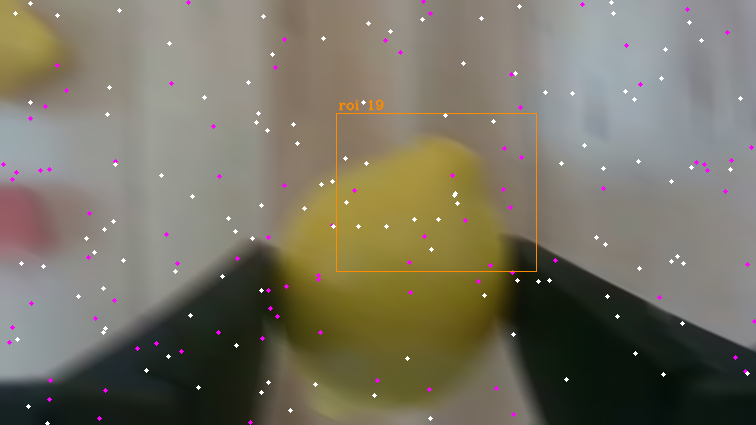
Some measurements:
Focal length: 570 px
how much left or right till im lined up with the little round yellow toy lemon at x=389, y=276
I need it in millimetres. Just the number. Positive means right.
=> -2
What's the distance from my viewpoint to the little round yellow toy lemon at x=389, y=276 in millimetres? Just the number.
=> 89
